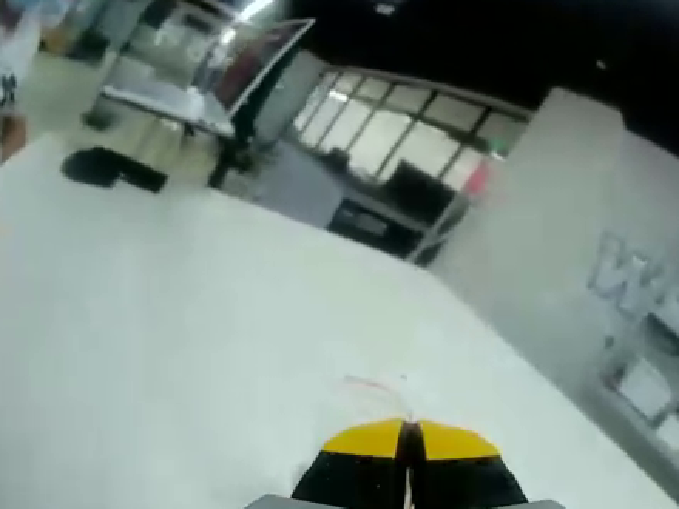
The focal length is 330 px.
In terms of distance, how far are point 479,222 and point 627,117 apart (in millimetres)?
1775

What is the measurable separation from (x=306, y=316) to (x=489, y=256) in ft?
8.285

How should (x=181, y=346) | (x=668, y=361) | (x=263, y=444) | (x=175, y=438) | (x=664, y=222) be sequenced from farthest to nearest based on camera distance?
1. (x=664, y=222)
2. (x=668, y=361)
3. (x=181, y=346)
4. (x=263, y=444)
5. (x=175, y=438)

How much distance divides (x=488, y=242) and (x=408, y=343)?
7.933ft

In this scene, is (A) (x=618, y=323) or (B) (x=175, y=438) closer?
(B) (x=175, y=438)

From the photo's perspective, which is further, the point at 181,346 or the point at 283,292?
the point at 283,292

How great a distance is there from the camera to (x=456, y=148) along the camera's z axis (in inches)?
138.51

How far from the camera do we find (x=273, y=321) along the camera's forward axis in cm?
37.8

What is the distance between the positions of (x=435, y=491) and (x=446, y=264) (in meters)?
2.971

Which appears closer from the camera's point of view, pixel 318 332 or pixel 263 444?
pixel 263 444

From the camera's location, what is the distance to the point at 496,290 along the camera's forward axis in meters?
2.470

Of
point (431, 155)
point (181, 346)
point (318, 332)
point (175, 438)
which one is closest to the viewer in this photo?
point (175, 438)

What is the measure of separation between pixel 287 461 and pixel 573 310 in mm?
2475

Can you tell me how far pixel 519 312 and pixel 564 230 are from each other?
2.507ft

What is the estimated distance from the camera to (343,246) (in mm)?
833

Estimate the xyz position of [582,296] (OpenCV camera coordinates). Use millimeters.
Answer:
(1774, 304, 1915)

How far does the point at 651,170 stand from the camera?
163.5cm

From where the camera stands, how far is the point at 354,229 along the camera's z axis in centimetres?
244.7

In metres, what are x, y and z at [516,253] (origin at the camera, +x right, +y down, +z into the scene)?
(1.442, -0.017, 2.412)

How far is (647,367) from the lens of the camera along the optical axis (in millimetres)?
1357

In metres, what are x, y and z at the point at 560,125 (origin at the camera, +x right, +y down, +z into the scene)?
(1.940, -1.224, 2.305)

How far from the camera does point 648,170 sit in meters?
1.657

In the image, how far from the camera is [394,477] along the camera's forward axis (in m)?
0.072
